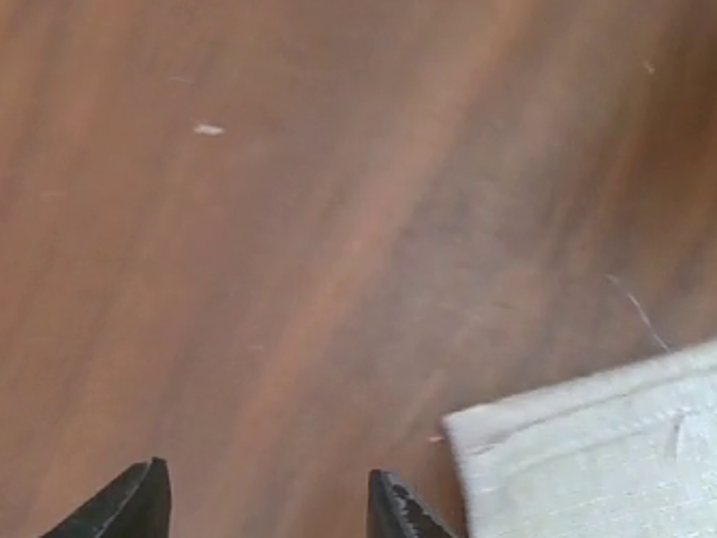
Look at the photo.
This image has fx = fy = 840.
Depth estimate for the point at x=212, y=470, please.
a) 236 millimetres
b) 337 millimetres
a) 236 millimetres
Quick one: depth of the point at x=409, y=217?
a) 1076 millimetres
b) 657 millimetres
c) 245 millimetres
d) 401 millimetres
c) 245 millimetres
How far away does the point at x=608, y=157 sit from the point where this was shot?
a) 137 millimetres
b) 243 millimetres
b) 243 millimetres
How far off is the point at x=161, y=275 from whoever took this picture?
a) 135 millimetres
b) 249 millimetres
b) 249 millimetres
